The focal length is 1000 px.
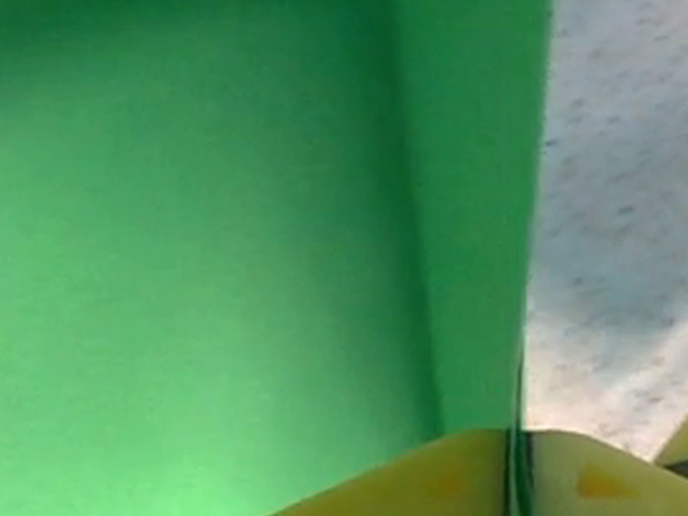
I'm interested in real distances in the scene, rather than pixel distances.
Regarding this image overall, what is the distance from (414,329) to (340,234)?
2.9 cm

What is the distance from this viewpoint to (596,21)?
0.199 meters

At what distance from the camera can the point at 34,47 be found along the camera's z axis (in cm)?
12.7

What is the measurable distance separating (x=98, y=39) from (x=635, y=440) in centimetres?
18.5

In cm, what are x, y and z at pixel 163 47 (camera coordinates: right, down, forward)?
(-2.4, -2.8, 13.7)

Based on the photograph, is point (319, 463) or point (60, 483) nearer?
point (60, 483)

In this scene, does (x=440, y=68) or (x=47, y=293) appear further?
(x=440, y=68)

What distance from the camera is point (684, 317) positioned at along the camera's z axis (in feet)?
0.859

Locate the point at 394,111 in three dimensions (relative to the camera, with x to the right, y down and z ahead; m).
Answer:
(0.008, -0.025, 0.168)

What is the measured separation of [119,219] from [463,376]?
0.278 ft

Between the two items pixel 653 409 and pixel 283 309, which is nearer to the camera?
pixel 283 309

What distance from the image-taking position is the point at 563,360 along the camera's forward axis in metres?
0.227

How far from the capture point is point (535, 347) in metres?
0.219

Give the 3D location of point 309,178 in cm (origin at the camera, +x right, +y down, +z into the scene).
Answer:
(-0.5, -1.3, 16.1)

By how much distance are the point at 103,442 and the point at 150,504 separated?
0.58 inches

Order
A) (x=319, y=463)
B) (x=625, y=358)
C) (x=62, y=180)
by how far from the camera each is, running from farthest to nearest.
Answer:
(x=625, y=358), (x=319, y=463), (x=62, y=180)

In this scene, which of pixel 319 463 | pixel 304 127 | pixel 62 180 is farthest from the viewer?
pixel 319 463

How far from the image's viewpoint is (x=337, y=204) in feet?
0.546

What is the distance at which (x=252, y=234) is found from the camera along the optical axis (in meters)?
0.157

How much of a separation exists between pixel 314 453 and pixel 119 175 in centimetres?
6.6

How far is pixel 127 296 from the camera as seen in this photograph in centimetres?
14.7

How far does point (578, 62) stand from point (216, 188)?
8.7 centimetres

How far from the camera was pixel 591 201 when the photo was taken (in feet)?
0.709
